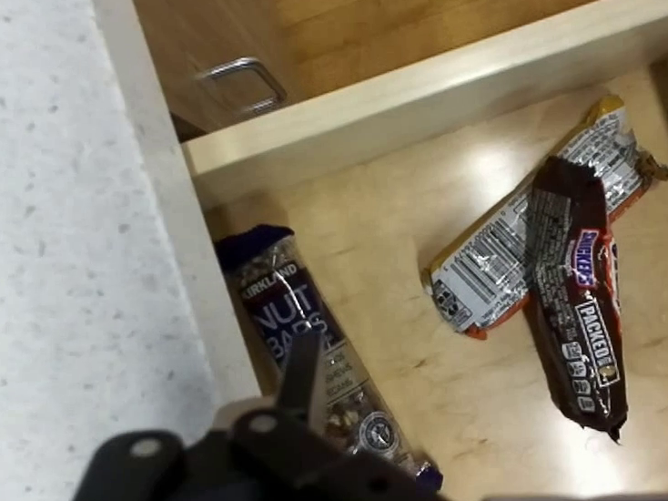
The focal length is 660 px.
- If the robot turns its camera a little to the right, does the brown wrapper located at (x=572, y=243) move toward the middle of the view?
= yes
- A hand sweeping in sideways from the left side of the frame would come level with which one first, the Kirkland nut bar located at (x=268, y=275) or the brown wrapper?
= the Kirkland nut bar
